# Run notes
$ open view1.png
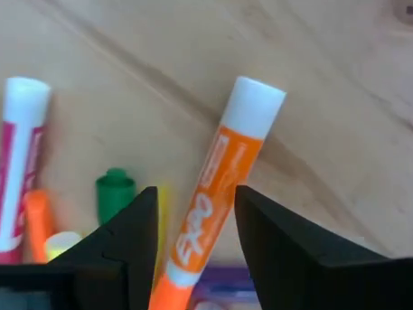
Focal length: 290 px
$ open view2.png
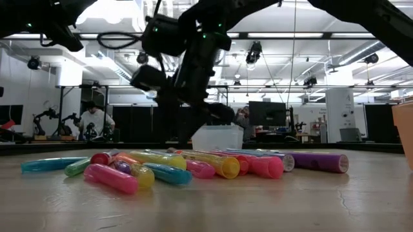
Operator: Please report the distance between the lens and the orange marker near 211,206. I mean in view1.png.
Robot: approx. 11.8 cm
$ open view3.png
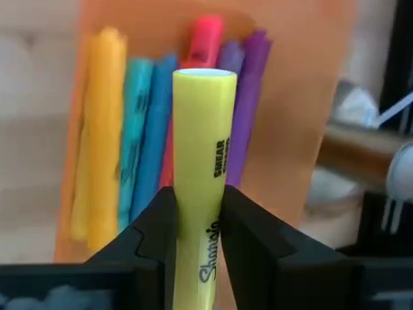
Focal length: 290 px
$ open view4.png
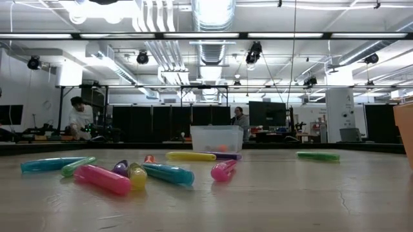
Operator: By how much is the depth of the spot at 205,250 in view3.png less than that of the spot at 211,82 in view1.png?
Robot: 2.4 cm
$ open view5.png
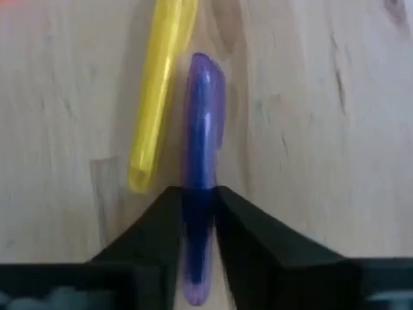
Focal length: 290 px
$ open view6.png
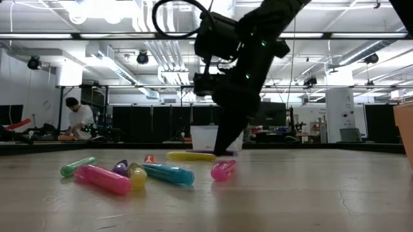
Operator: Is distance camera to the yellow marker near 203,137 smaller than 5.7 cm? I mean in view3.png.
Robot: no
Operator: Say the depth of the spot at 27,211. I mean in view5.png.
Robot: approx. 10.2 cm
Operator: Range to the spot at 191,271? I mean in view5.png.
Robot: approx. 10.1 cm
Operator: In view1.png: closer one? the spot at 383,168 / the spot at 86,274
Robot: the spot at 86,274
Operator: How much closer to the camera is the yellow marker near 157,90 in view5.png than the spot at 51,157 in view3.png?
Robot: 6.3 cm
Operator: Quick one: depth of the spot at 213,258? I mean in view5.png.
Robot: approx. 10.7 cm
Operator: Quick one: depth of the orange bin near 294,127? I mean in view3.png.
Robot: approx. 23.2 cm
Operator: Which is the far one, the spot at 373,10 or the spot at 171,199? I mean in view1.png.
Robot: the spot at 171,199
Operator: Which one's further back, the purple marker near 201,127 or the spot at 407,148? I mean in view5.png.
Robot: the spot at 407,148
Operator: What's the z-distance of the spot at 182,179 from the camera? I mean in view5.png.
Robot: approx. 10.2 cm
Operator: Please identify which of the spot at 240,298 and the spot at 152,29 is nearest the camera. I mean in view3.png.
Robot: the spot at 240,298
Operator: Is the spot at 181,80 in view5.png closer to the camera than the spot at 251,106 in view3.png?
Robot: yes
